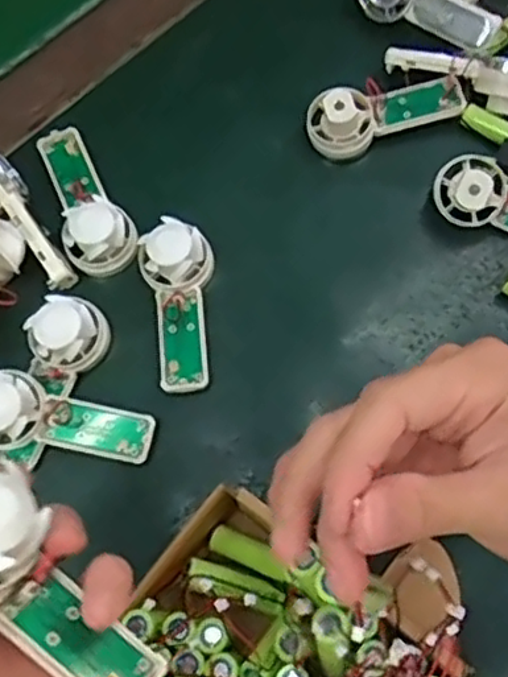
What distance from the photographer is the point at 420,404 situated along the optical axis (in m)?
0.240

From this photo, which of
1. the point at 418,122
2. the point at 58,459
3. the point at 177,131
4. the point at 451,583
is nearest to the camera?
the point at 451,583

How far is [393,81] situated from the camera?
0.458 metres

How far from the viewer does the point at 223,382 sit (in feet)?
1.373

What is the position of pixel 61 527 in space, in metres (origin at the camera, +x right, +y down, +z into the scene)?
(-0.059, 0.058, 0.249)

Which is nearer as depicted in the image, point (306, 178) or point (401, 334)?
point (401, 334)

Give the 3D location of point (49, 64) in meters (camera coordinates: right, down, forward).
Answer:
(-0.131, -0.176, 0.498)

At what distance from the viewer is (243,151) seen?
0.489 m

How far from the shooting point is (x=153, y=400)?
0.412 m

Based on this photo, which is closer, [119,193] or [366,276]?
[366,276]

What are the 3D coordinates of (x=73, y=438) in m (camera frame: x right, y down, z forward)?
(-0.091, 0.050, 0.403)

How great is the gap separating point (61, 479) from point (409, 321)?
7.92 inches

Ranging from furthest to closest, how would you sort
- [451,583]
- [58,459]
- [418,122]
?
1. [418,122]
2. [58,459]
3. [451,583]

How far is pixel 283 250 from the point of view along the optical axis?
468mm

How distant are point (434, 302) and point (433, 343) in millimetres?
24

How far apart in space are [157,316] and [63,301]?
0.162 feet

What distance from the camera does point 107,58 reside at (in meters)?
0.496

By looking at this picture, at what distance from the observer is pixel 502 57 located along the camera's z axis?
445 millimetres

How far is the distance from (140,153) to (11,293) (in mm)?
147

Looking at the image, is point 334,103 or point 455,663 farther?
point 334,103

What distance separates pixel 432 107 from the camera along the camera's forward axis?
0.445 meters

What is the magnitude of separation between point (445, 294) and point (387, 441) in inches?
8.29

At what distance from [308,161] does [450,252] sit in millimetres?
105
